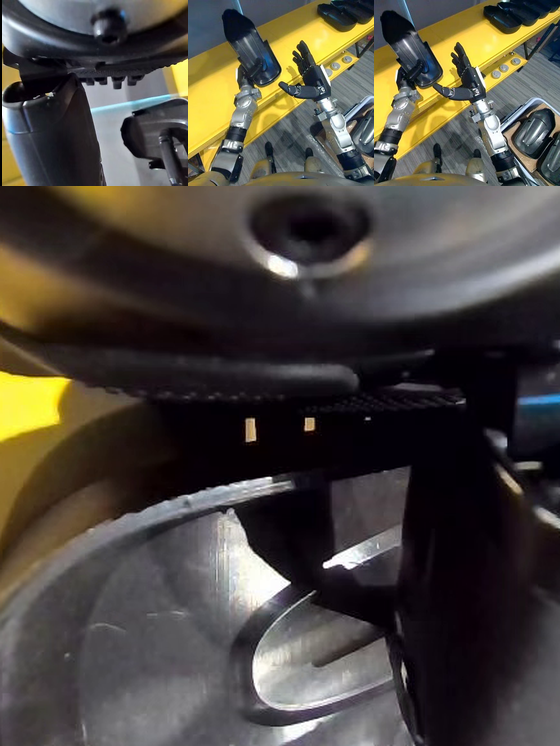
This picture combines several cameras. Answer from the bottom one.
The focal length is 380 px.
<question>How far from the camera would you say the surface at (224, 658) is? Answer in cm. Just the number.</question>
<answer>11.2</answer>
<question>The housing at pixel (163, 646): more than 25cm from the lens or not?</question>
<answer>no</answer>
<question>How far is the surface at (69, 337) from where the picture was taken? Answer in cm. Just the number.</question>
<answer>5.8</answer>
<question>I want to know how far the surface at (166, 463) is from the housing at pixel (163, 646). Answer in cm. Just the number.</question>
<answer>5.7</answer>
